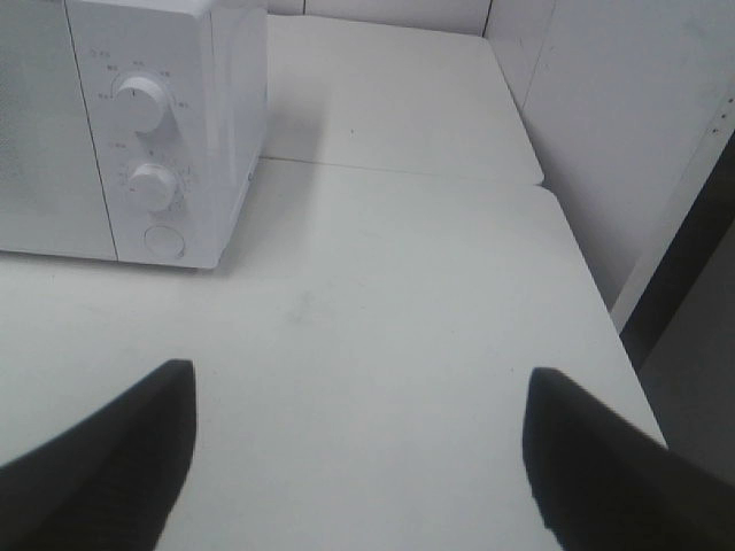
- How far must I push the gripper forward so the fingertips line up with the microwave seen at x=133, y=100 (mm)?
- ~339 millimetres.
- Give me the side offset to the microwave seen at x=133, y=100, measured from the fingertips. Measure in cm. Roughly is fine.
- Left: 16 centimetres.
